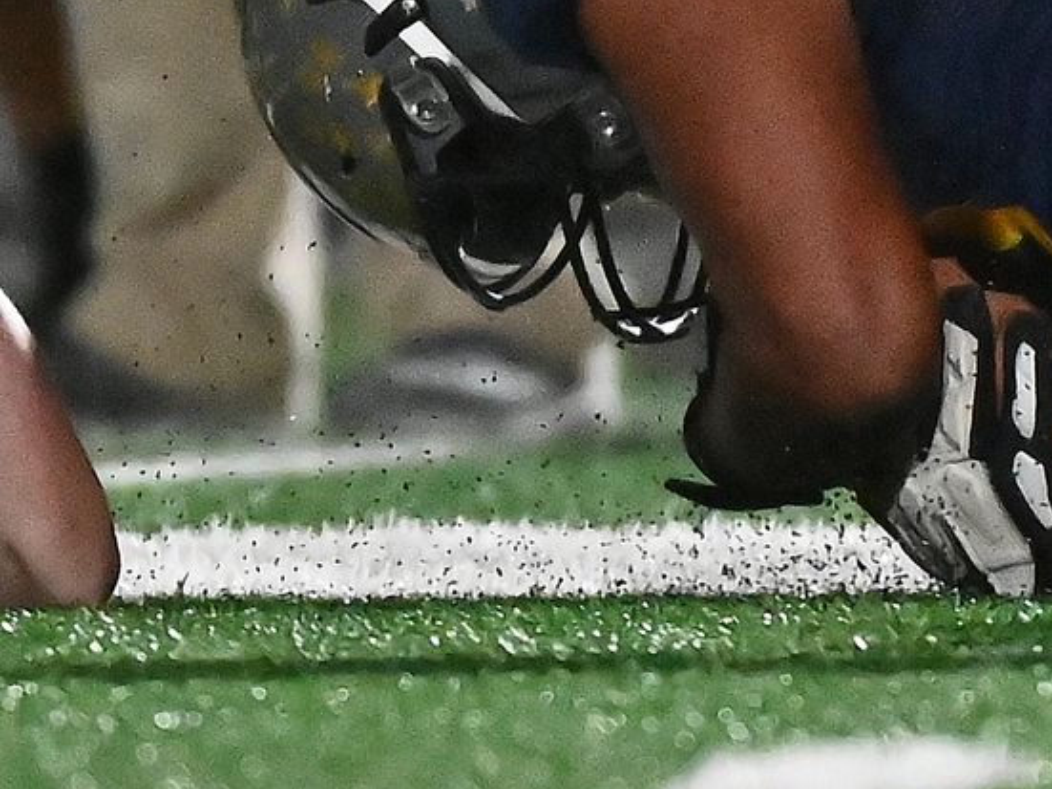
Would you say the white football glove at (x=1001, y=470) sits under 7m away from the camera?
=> yes
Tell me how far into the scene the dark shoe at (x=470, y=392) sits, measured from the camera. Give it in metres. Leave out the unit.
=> 4.60
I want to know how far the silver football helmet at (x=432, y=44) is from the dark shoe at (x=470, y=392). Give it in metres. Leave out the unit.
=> 1.09
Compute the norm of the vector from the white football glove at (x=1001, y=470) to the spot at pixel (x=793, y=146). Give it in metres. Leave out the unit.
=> 0.24
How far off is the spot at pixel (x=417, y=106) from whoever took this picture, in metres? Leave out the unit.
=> 3.57
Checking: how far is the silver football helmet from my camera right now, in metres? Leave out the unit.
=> 3.56
